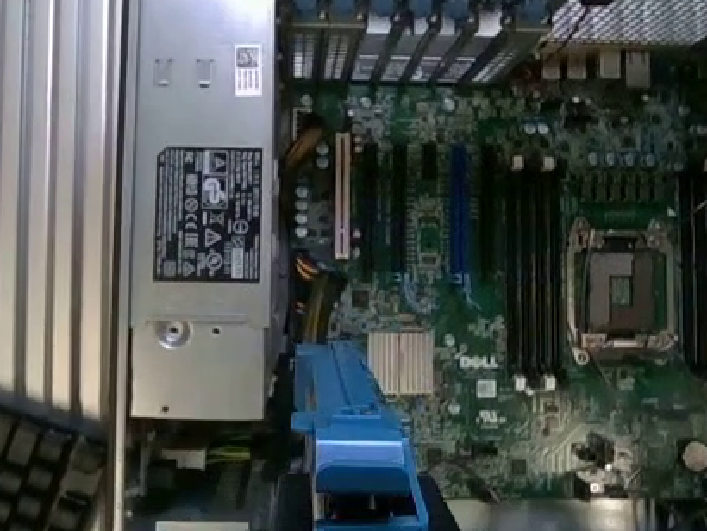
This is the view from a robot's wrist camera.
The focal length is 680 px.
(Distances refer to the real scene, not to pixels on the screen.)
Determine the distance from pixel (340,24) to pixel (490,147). 6.3 in
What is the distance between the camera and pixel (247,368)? 12.6 in
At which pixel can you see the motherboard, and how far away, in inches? (530,259), 19.0 in
